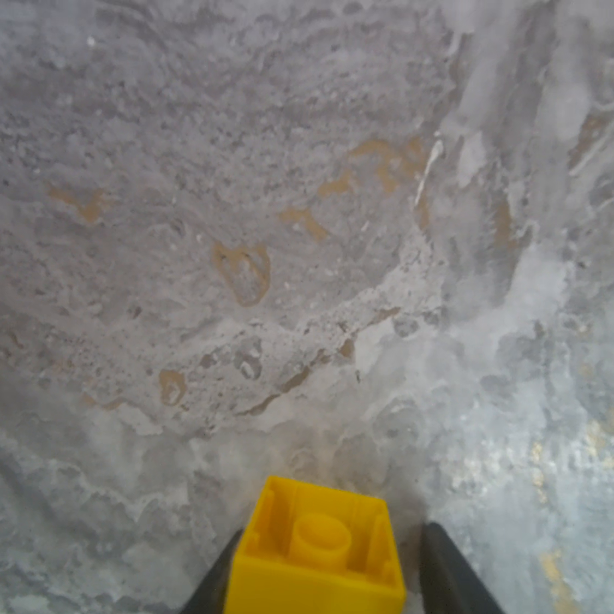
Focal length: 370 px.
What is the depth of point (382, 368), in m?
0.09
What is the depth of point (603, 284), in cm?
9.0
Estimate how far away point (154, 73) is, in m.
0.09
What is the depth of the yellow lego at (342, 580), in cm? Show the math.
Physical span ≈ 3.1 cm
Edges: (233, 560), (405, 592)
Span in pixels = √((405 − 233)² + (592 − 560)²) = 175 px
Distance from the camera = focal length × physical span / span in pixels = 370 × 3.1 / 175 = 6.6 cm
